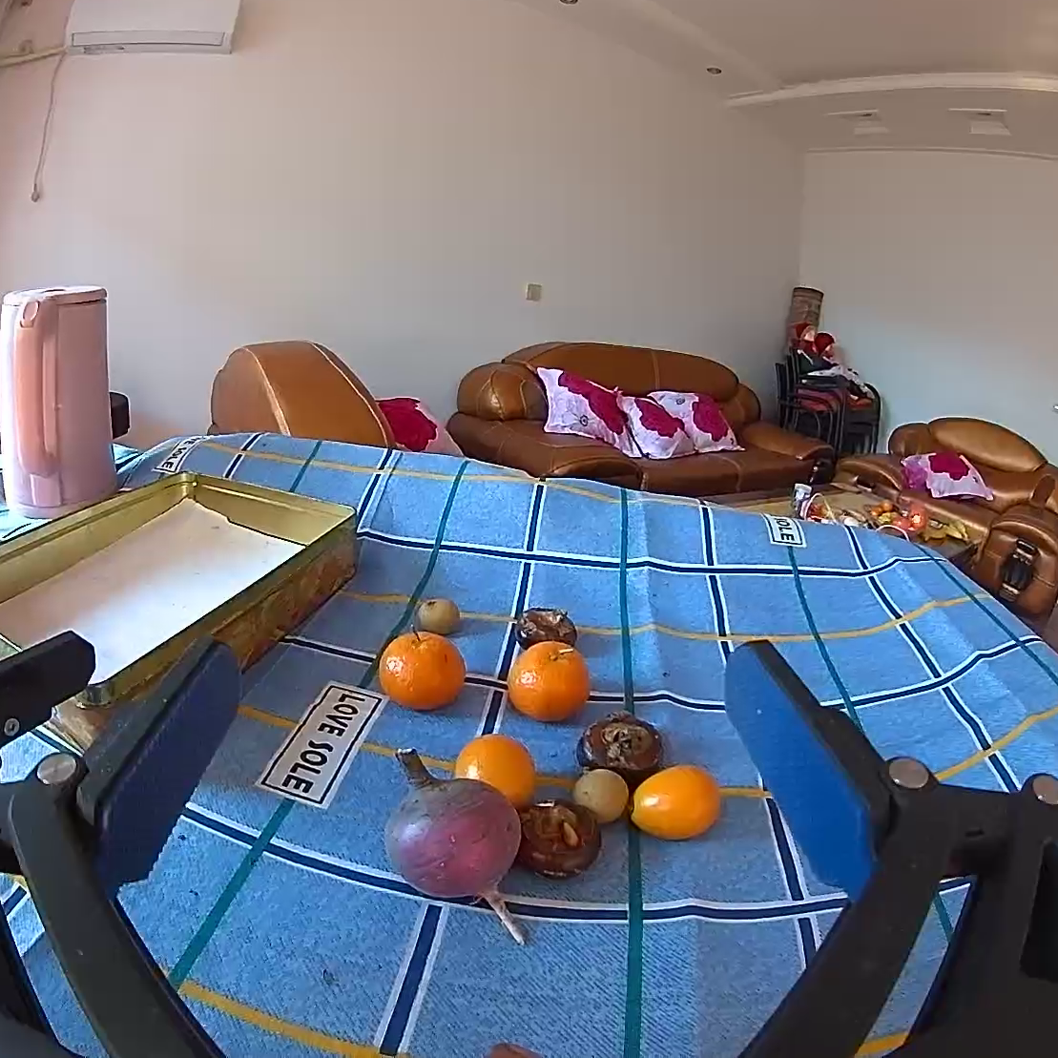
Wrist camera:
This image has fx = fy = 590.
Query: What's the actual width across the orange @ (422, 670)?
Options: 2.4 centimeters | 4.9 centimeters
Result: 4.9 centimeters
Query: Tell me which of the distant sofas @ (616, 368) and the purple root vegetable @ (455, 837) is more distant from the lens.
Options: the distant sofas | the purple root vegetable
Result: the distant sofas
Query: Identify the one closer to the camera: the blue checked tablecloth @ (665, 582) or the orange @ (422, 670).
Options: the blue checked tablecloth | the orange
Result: the orange
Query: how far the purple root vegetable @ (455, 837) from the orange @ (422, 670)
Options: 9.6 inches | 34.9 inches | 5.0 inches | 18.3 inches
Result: 5.0 inches
